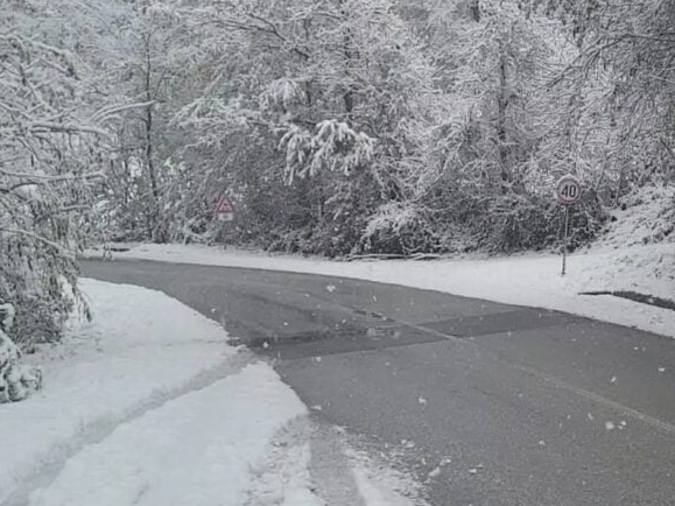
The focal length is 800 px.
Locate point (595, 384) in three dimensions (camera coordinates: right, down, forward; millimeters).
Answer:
(2720, 1391, 8199)

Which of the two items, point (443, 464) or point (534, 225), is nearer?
point (443, 464)

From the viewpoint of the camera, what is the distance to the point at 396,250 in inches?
1097

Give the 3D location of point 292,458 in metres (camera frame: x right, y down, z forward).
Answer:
(-0.33, 1.60, 6.37)

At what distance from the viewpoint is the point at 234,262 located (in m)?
27.9

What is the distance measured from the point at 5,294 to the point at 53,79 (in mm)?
2916

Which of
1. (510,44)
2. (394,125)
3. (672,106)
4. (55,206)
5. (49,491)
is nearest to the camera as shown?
(49,491)

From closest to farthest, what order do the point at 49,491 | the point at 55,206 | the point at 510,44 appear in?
the point at 49,491 → the point at 55,206 → the point at 510,44

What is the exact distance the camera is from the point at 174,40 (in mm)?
36751

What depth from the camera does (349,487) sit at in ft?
18.5

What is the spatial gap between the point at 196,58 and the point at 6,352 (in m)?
27.2

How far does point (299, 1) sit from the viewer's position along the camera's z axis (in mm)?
29716

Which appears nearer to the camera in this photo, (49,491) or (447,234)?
(49,491)

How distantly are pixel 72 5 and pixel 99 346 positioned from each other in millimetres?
30417

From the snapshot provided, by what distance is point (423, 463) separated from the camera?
605 cm

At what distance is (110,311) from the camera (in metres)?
15.4

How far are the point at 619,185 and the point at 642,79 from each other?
1194 cm

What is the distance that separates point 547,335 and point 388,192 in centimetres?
1733

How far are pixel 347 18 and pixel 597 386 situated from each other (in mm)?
23183

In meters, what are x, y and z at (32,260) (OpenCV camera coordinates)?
(-3.57, 0.09, 10.27)

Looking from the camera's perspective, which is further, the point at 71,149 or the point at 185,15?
the point at 185,15

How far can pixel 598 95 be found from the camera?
17.7 metres

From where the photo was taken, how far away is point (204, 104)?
31.5 meters
